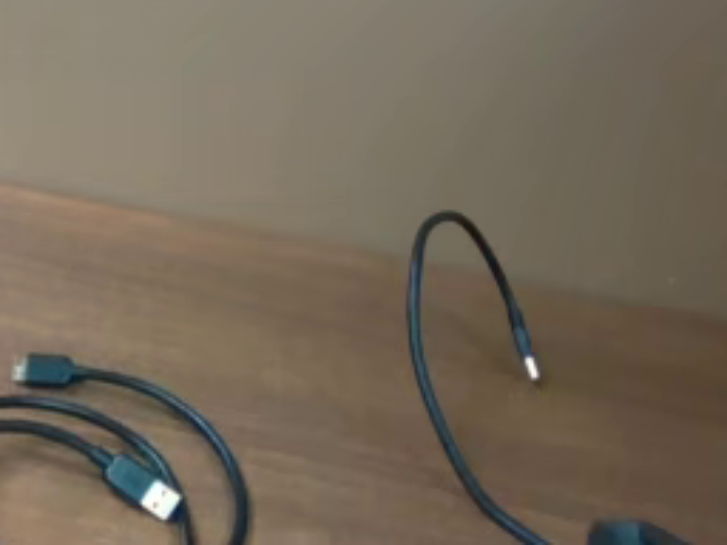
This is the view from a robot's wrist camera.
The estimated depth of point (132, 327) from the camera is 482mm.
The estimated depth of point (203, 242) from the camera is 598mm.
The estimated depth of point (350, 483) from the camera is 424mm.
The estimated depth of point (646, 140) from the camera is 648mm.
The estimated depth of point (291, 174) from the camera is 627mm.
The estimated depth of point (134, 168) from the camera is 611mm.
